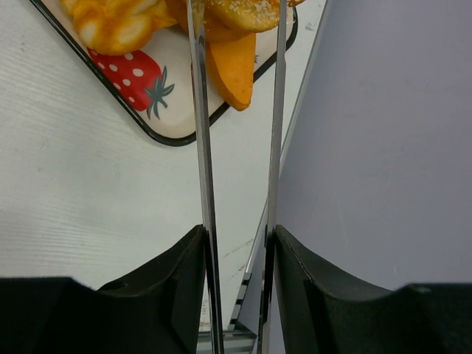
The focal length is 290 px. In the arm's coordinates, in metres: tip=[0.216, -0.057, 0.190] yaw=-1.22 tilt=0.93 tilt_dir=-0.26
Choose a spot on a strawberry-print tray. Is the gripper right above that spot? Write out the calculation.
Strawberry-print tray: pixel (150, 80)
Spot straight below the gripper: (130, 175)
Gap right in the image ~ 0.023 m
Gap up in the image ~ 0.094 m
Image right, in the arm's axes = (cos(yaw), sin(yaw)) = (cos(-1.22), sin(-1.22)) = (0.344, -0.939)
Image up, in the arm's axes = (-sin(yaw), cos(yaw)) = (0.939, 0.344)
Move = gap right * image right + gap up * image up = 0.023 * (0.344, -0.939) + 0.094 * (0.939, 0.344) = (0.096, 0.011) m
New position = tip + move = (0.216, -0.057) + (0.096, 0.011) = (0.312, -0.046) m
Distance to move = sqrt(0.096**2 + 0.011**2) = 0.097 m
Lined up (within 0.02 m)? 0.097 >= 0.02, so no
